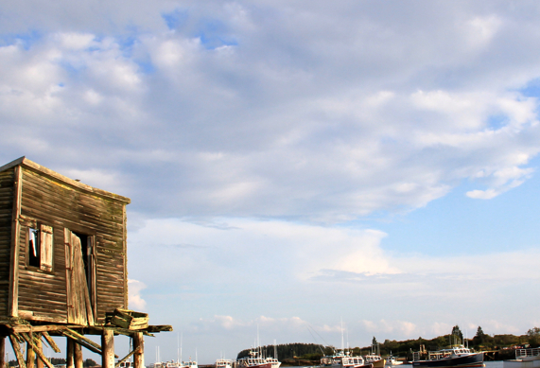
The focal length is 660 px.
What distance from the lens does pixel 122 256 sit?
22.7 meters

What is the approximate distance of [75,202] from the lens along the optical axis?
21112 millimetres

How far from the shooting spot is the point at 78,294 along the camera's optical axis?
813 inches

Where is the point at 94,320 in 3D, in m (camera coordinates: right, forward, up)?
(-5.57, 20.96, -4.33)

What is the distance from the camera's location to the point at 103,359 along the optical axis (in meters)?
22.1

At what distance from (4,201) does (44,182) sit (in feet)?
5.05

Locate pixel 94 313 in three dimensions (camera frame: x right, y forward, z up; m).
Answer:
(-5.61, 21.11, -4.15)

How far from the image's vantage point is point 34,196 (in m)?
19.2

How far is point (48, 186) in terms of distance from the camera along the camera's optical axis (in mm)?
20023

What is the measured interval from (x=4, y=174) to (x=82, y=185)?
3003mm

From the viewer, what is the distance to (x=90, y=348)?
21868mm

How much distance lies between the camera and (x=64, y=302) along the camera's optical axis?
19.9 metres

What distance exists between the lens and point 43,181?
19831mm

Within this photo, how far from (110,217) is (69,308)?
3.70 m

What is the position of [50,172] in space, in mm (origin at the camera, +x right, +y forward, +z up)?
(-6556, 20060, 318)
